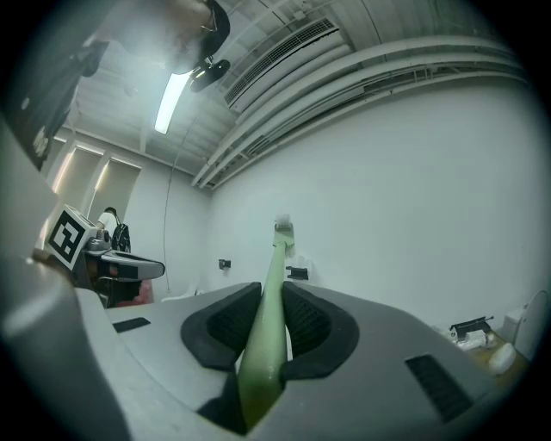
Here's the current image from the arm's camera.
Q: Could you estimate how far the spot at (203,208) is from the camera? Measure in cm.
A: About 256.6 cm from the camera.
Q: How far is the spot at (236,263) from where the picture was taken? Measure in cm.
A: That's 160.7 cm.
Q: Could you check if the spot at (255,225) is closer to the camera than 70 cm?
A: no
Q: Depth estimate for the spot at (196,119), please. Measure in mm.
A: Maybe 1385 mm.
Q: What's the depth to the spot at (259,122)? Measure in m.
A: The camera is 1.282 m from the spot at (259,122).
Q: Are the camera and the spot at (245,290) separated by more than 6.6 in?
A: no
